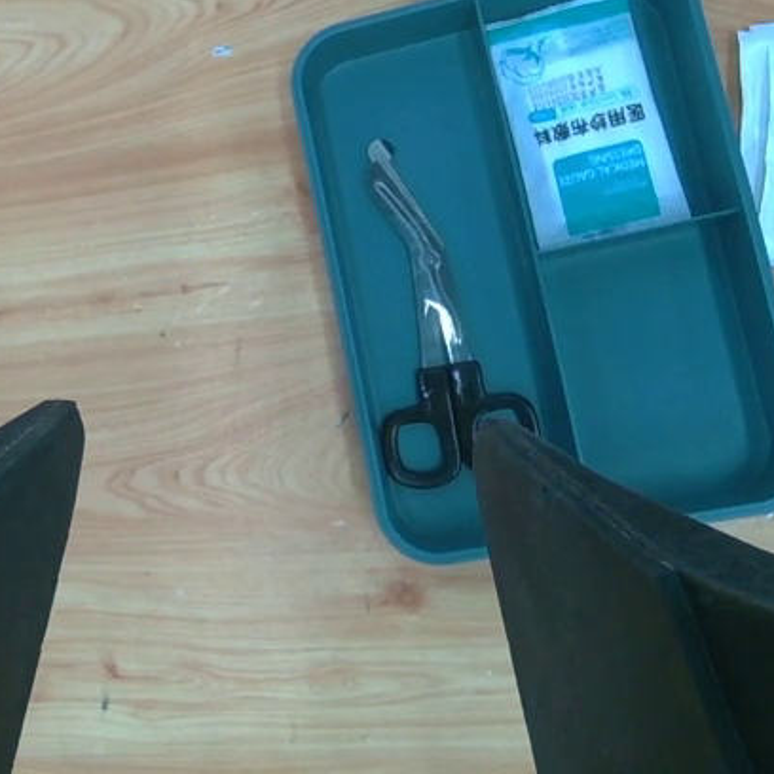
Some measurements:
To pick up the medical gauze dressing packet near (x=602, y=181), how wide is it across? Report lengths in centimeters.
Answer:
5.6
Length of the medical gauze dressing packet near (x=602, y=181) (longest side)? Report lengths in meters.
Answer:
0.096
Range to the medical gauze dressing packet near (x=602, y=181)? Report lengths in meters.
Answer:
0.324
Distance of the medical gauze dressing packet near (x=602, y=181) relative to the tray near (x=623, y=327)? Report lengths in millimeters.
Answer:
58
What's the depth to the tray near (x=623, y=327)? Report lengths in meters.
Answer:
0.324
